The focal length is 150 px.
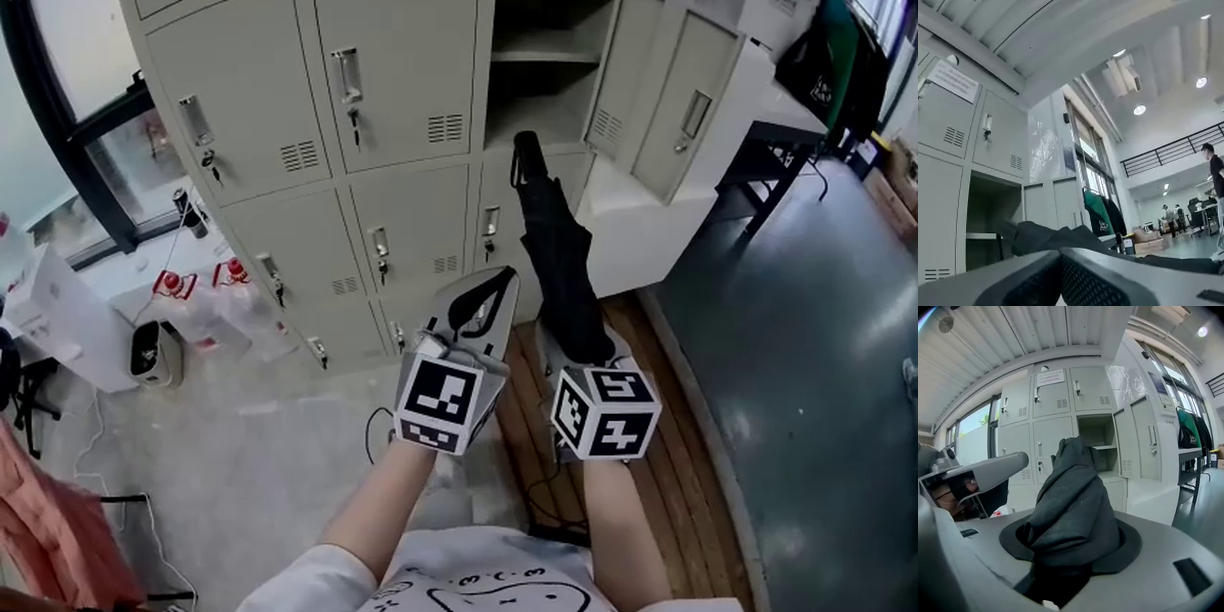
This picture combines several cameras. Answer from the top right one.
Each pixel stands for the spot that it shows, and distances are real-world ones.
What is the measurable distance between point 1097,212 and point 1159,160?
203.82 inches

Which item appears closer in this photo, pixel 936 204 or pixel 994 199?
pixel 936 204

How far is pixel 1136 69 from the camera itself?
4.847 metres

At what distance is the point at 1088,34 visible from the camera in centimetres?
143.2

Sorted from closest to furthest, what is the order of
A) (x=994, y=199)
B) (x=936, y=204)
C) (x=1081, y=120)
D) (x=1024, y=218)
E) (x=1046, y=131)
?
(x=936, y=204)
(x=1024, y=218)
(x=994, y=199)
(x=1046, y=131)
(x=1081, y=120)

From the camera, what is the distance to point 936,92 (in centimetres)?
43.8

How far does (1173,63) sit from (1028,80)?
554.5 centimetres

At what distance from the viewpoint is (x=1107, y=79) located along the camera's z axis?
4.969 meters

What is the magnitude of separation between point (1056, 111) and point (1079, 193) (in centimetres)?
223.5

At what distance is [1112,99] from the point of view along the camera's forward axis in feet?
18.989

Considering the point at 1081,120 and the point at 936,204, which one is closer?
the point at 936,204

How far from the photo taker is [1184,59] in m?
4.523

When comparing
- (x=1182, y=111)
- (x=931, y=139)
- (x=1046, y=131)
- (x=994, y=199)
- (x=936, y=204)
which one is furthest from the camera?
(x=1182, y=111)

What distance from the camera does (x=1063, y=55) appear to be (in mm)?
1539

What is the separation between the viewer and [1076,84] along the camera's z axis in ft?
15.325

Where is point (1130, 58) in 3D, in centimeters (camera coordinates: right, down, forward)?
(186.3, -298.0, 443.1)

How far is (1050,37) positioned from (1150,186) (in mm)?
6233

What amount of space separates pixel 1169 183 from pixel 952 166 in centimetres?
711.6

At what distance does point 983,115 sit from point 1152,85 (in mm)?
6441

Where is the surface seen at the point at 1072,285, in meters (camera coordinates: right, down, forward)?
(0.002, 0.077, 0.071)

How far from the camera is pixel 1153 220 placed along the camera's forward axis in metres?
5.488

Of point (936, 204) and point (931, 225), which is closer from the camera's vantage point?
point (931, 225)

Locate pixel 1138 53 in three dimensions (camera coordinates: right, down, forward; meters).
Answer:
(2.149, -3.193, 4.403)
